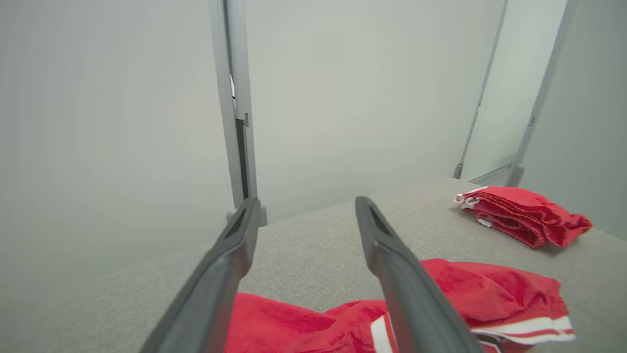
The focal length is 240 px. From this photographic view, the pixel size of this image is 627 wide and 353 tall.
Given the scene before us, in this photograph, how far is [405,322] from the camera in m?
0.061

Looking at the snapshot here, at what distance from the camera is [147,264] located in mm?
327

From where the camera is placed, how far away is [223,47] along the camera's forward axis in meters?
0.521

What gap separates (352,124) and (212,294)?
758 mm

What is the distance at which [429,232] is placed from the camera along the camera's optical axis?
0.381 meters

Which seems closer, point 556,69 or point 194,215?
point 194,215

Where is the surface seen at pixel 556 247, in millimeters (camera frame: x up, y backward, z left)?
(-91, -356, -379)

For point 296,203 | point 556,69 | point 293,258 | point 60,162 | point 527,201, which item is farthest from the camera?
point 556,69

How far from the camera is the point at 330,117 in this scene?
2.354ft

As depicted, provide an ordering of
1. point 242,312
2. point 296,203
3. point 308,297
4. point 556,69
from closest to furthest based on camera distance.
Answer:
1. point 242,312
2. point 308,297
3. point 296,203
4. point 556,69

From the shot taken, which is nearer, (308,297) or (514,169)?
(308,297)

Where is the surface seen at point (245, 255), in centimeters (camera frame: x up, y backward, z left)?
(-2.2, -8.0, 2.3)

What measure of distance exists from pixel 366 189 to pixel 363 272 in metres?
0.650

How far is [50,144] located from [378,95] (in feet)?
2.682

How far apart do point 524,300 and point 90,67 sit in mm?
695

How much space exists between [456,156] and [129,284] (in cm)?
128.6

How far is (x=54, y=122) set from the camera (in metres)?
0.421

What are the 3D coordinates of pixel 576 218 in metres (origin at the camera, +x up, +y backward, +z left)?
(-0.046, -0.346, -0.402)

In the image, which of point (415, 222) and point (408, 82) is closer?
point (415, 222)

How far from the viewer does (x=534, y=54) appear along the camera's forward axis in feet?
3.183

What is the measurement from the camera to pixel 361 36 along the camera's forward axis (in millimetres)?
658

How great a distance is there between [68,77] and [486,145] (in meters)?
1.490

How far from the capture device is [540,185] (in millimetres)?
1024
